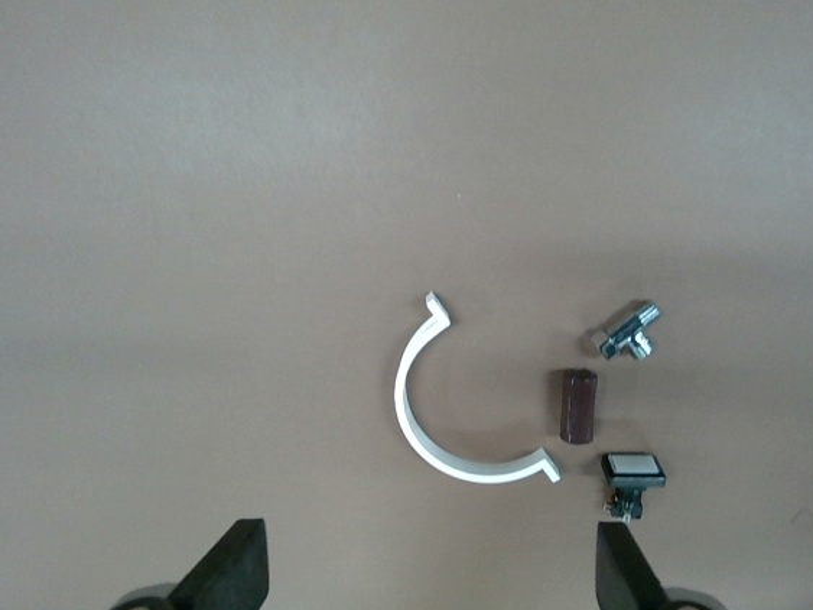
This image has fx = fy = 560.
- Estimate the distance between the fingertips and the brown cylinder at (x=579, y=382). Round it. Answer in a sentence.
- Distance is 33 cm.
